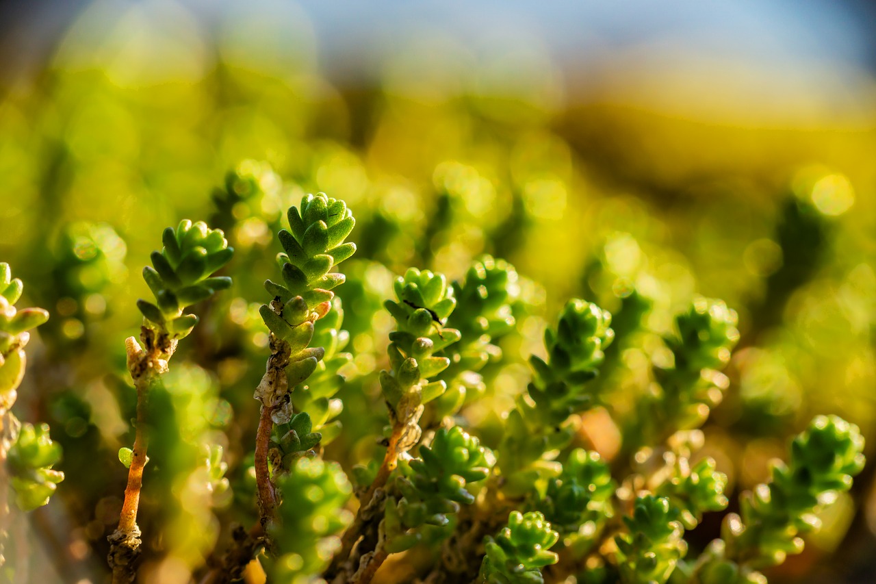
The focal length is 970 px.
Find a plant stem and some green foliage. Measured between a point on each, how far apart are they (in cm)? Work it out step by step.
Plant stem: at (265, 424), depth ≈ 10.1 cm
Green foliage: at (554, 394), depth ≈ 11.6 cm
Offset across the image ≈ 3.2 cm
Depth offset = 11.6 − 10.1 = 1.5 cm
Straight-line distance = √(offset across the image² + depth offset²) = √(3.2² + 1.5²) = 3.5 cm
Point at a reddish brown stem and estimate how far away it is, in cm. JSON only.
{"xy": [263, 468], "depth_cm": 10.1}
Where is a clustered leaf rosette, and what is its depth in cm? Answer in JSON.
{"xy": [306, 283], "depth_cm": 10.0}
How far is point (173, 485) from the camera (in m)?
0.099
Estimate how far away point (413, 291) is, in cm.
10.5
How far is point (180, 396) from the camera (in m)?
0.094
